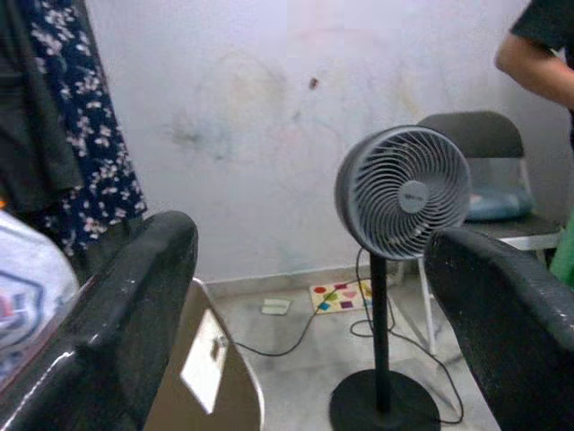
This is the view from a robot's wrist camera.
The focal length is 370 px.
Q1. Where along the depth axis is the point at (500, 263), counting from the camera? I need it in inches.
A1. 2.9

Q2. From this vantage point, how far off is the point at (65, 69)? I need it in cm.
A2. 93.7

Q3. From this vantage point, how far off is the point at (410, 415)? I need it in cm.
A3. 95.3

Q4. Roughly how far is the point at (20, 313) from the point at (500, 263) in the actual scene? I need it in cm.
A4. 33.9

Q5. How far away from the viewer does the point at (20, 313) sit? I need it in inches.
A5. 11.3

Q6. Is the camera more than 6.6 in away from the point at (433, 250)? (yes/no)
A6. no

